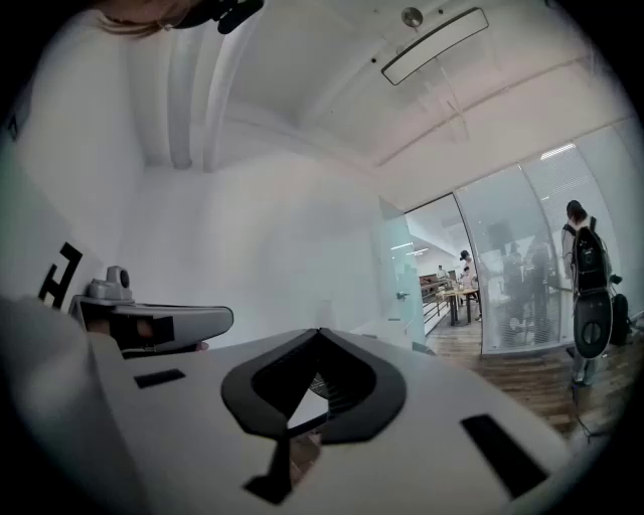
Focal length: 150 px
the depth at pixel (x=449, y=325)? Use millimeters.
Approximately 2653 mm.

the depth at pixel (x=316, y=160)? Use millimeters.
Approximately 1837 mm.

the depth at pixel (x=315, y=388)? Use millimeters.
Approximately 572 mm.

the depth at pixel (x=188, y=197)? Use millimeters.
Approximately 780 mm.

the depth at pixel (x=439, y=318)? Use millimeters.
Approximately 3146 mm.

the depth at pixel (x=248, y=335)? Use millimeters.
Approximately 820 mm.

